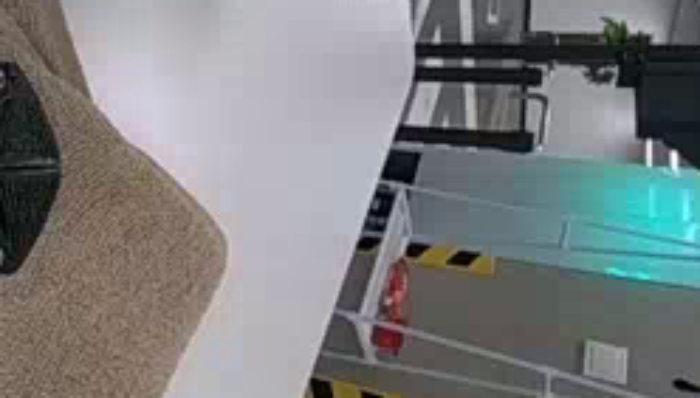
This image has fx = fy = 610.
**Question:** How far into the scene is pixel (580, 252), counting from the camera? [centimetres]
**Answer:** about 224 centimetres

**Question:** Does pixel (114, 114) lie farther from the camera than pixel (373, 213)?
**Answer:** no

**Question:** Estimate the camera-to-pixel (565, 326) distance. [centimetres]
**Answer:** about 219 centimetres

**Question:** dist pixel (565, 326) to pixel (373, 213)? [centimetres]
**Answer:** about 85 centimetres

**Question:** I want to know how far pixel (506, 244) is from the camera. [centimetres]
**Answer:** about 240 centimetres

